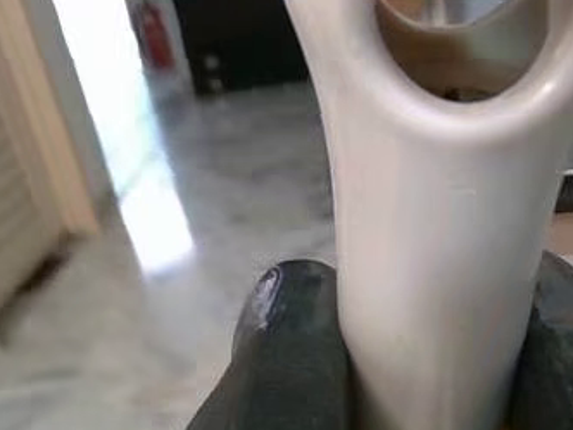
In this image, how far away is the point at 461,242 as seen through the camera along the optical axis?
0.203 ft

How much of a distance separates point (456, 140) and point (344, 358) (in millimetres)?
28

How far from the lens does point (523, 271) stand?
66 mm

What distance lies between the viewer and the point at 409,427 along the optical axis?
75mm

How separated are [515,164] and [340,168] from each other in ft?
0.053

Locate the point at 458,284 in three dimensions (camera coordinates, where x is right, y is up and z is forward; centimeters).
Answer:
(1.6, -0.6, 6.4)

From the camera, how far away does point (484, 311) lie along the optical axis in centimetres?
6.6

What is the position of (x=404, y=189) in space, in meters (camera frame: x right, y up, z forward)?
(0.010, 0.002, 0.061)

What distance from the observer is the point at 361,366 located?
75mm

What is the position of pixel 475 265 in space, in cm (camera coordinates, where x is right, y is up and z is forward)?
(1.7, -0.5, 6.3)

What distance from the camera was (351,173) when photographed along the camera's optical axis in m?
0.064

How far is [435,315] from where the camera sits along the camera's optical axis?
0.066 metres

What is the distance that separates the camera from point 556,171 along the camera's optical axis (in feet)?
0.206

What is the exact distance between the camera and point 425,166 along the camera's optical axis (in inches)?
2.34
